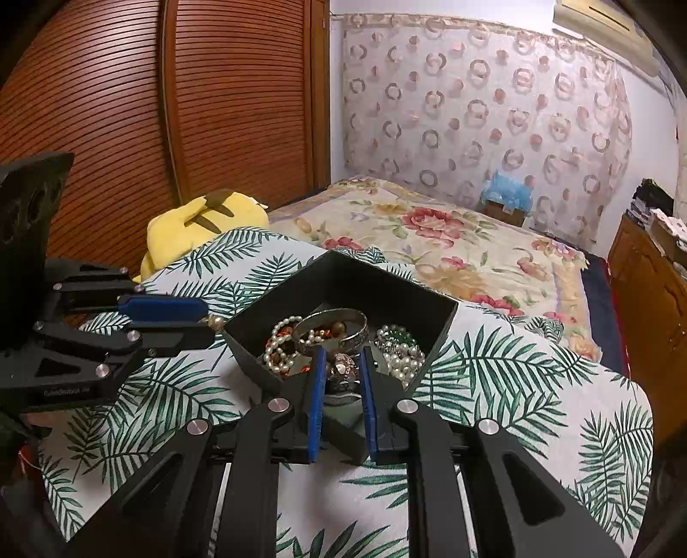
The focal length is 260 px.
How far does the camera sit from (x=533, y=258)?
87.8cm

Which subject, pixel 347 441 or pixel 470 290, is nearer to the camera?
pixel 347 441

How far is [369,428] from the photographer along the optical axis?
0.243 feet

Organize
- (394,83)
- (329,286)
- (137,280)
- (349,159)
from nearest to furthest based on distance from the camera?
(329,286), (137,280), (394,83), (349,159)

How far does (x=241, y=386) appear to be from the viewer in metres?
0.199

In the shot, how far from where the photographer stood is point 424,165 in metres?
1.818

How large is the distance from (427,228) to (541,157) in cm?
126.3

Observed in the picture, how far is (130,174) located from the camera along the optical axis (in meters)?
0.567

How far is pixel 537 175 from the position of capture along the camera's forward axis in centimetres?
137.0

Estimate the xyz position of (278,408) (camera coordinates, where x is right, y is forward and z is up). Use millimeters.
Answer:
(-20, 77, -38)

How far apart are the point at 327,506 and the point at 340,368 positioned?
10.0 cm

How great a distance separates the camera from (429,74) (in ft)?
4.447

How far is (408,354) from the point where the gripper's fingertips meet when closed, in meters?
0.087

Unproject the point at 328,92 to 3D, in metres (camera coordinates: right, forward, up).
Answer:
(-0.112, 1.675, 1.561)

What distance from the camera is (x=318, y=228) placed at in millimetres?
955

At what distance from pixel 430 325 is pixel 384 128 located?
2.074 meters

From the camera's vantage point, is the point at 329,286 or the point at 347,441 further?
the point at 329,286

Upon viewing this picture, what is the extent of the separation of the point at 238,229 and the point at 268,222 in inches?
12.96

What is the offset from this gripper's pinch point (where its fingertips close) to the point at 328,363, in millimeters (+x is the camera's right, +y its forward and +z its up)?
(-8, 1, -1)

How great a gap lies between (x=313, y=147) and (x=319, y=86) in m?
0.372

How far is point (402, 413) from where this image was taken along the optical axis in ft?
0.245

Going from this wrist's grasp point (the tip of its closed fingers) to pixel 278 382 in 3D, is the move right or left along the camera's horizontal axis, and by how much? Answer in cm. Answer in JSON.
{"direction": "left", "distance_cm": 3.8}

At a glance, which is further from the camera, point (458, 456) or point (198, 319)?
point (198, 319)

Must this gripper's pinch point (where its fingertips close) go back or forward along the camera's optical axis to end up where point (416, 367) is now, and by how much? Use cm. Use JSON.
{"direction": "forward", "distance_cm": 5.2}

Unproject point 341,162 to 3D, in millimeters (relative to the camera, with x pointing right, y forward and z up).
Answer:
(-11, 2167, 1127)

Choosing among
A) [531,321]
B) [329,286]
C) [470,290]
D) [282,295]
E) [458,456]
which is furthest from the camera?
[470,290]

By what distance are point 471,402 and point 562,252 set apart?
3.947 feet
